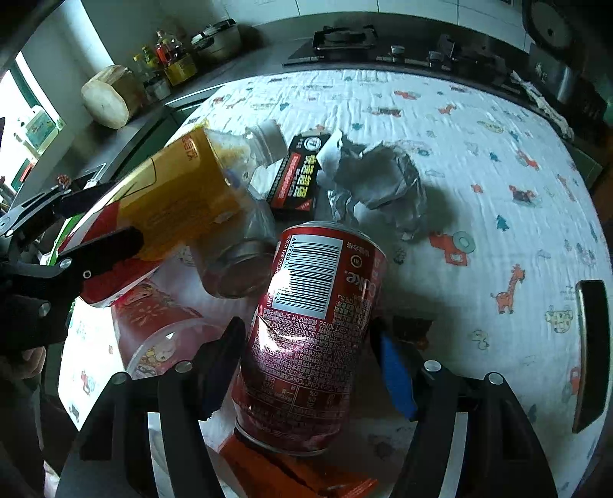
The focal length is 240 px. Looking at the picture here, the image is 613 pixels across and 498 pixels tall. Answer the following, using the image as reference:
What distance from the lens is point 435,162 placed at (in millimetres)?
215

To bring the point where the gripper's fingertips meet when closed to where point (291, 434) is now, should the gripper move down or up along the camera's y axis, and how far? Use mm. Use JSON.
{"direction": "down", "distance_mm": 34}

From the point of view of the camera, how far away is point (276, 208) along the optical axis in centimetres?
20.1

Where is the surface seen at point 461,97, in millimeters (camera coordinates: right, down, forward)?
(278, -290, 274)

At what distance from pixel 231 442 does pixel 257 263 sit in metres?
0.12

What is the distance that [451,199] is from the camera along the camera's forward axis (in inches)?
7.54

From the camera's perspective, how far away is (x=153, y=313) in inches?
4.85

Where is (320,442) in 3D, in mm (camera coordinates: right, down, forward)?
(7, 79, 80)

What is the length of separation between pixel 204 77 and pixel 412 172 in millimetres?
906

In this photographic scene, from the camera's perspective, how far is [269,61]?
1.800ft

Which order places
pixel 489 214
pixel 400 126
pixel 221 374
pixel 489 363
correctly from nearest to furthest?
pixel 221 374 → pixel 489 363 → pixel 489 214 → pixel 400 126

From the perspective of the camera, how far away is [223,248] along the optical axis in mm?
143

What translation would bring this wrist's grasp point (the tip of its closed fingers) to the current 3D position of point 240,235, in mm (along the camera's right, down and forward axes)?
(-43, -52, 17)

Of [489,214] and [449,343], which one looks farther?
[489,214]

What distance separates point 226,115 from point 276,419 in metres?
0.45

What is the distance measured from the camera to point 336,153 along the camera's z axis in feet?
0.46

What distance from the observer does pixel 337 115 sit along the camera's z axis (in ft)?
0.93

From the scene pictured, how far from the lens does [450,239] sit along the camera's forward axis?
0.17 m

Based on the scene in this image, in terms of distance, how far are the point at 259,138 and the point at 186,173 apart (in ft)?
0.16

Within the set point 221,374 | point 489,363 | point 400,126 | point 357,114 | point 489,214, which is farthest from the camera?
point 357,114

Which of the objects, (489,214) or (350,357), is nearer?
(350,357)

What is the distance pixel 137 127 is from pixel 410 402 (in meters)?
0.93

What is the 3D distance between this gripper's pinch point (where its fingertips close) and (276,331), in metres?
0.04

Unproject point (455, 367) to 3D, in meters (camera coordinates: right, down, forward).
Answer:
(0.108, 0.078, 0.133)

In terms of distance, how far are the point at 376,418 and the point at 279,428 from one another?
0.09 m

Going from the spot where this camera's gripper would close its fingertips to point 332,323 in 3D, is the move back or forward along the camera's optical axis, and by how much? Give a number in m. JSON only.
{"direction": "back", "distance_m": 0.037}

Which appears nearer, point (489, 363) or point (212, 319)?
point (489, 363)
